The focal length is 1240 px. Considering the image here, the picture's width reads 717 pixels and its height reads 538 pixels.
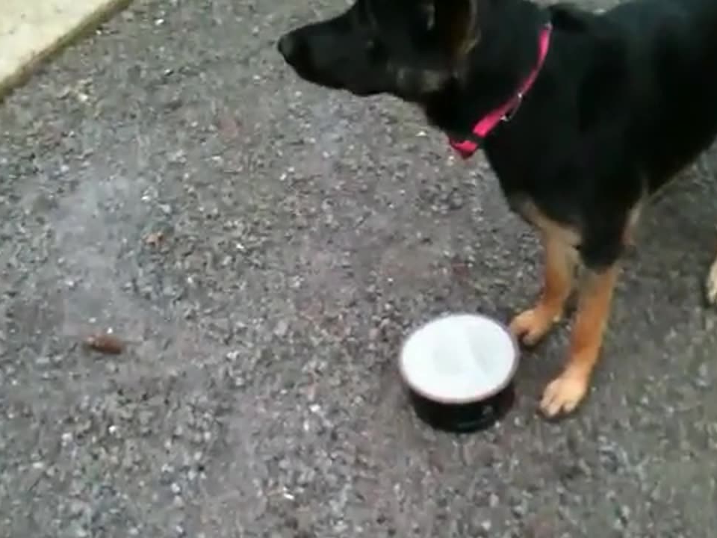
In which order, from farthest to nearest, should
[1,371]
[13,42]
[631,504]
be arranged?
[13,42], [1,371], [631,504]

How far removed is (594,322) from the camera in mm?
2315

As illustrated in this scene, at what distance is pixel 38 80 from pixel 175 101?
411mm

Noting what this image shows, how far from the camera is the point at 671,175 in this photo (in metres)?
2.35

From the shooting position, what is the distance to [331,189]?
2.95 m

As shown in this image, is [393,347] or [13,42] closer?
[393,347]

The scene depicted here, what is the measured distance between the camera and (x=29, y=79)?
3.38 meters

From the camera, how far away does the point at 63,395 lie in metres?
2.56

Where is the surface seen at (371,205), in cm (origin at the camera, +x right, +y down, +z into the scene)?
(3, -15, 290)

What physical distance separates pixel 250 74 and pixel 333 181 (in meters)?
0.51

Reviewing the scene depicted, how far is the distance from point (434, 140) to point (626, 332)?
0.76 m

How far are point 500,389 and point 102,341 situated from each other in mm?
872

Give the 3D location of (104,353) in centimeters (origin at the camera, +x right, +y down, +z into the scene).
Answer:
(-54, 18, 264)

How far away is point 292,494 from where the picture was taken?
2.32 m

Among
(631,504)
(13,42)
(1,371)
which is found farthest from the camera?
(13,42)

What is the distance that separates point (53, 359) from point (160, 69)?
40.4 inches

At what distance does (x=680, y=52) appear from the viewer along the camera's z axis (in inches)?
85.4

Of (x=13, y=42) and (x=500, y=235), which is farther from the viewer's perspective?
(x=13, y=42)

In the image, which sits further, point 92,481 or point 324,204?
point 324,204

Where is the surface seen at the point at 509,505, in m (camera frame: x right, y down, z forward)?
(0.28, 0.43, 2.25)

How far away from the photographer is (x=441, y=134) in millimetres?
3026

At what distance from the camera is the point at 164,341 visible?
2650 millimetres

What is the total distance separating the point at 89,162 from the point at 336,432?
1107mm
